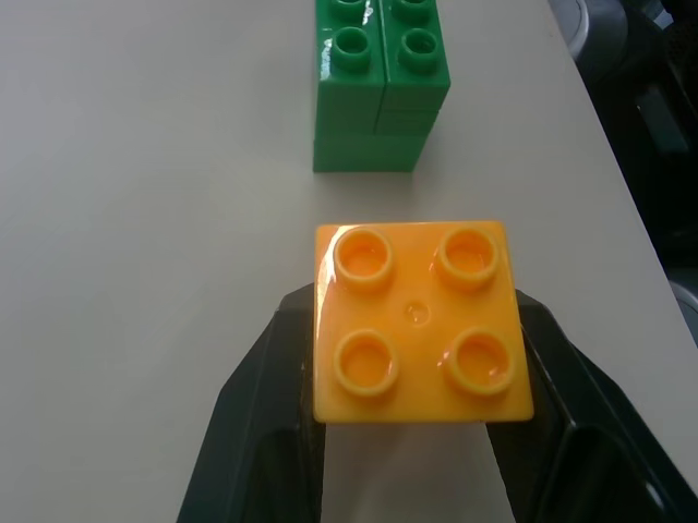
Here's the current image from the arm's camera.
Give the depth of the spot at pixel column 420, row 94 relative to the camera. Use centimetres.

It's about 9.9 centimetres away.

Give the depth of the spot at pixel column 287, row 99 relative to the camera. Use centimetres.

It's about 13.3 centimetres away.

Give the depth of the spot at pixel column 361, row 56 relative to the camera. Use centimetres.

It's about 9.3 centimetres away.

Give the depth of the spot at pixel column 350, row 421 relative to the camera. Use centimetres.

It's about 6.6 centimetres away.

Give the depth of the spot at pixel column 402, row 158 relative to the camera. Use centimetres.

It's about 12.2 centimetres away.

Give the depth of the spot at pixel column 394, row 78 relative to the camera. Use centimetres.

It's about 9.6 centimetres away.

